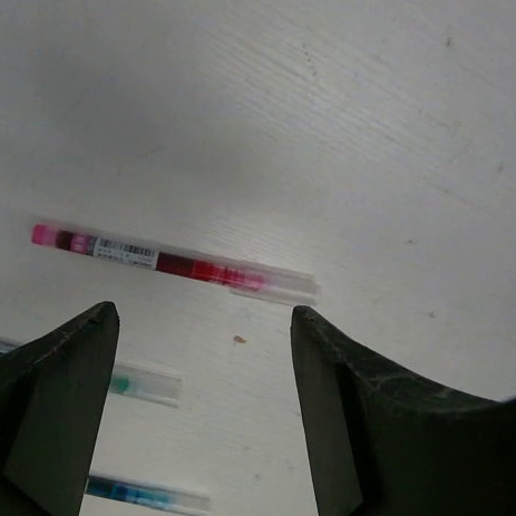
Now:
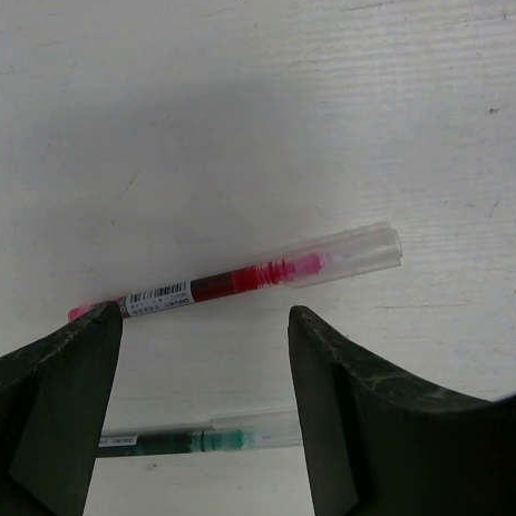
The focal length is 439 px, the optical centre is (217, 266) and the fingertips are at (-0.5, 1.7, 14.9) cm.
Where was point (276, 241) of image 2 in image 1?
[236, 253]
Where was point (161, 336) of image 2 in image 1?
[104, 279]
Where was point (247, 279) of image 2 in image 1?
[205, 271]
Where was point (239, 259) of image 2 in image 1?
[200, 251]
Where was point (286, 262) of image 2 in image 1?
[239, 273]
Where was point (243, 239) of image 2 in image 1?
[213, 239]
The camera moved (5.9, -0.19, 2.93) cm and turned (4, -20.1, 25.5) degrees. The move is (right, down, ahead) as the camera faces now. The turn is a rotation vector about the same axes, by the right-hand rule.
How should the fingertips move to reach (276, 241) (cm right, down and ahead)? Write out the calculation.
In image 1: (236, 253)
Lens distortion: small
With the camera's turn undone = (236, 253) rotated by (-4, 20.1, -25.5) degrees = (393, 240)
Parallax in x = 393 - 276 = 117 px
Pixels from centre = 393 - 217 = 176 px
Depth = (focal length * move right - pixels from centre * move ahead) / parallax = (439 * 5.9 - 176 * 2.93) / 117 = (2590.1 - 515.68) / 117 = 2074.42 / 117 = 17.7 cm
Right of the camera = (x - centre x) * depth / focal length = (276 - 217) * 17.7 / 439 = 2.4 cm
Down from the camera = (y - centre y) * depth / focal length = (241 - 266) * 17.7 / 439 = -1.0 cm
From the fingertips = (right, down, depth) - fingertips = (2.4, -1.0, 17.7) - (-0.5, 1.7, 14.9) = (2.9, -2.7, 2.8) cm
Is that point where the fingertips would close? no
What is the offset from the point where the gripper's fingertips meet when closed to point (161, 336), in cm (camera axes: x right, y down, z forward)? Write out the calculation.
In image 1: (104, 279)
Lens distortion: small
With the camera's turn undone = (104, 279) rotated by (-4, 20.1, -25.5) degrees = (278, 321)
Parallax in x = 278 - 161 = 117 px
Pixels from centre = 278 - 217 = 61 px
Depth = (focal length * move right - pixels from centre * move ahead) / parallax = (439 * 5.9 - 61 * 2.93) / 117 = (2590.1 - 178.73) / 117 = 2411.37 / 117 = 20.6 cm
Right of the camera = (x - centre x) * depth / focal length = (161 - 217) * 20.6 / 439 = -2.6 cm
Down from the camera = (y - centre y) * depth / focal length = (336 - 266) * 20.6 / 439 = 3.3 cm
From the fingertips = (right, down, depth) - fingertips = (-2.6, 3.3, 20.6) - (-0.5, 1.7, 14.9) = (-2.1, 1.6, 5.7) cm
Is that point where the fingertips would close? no
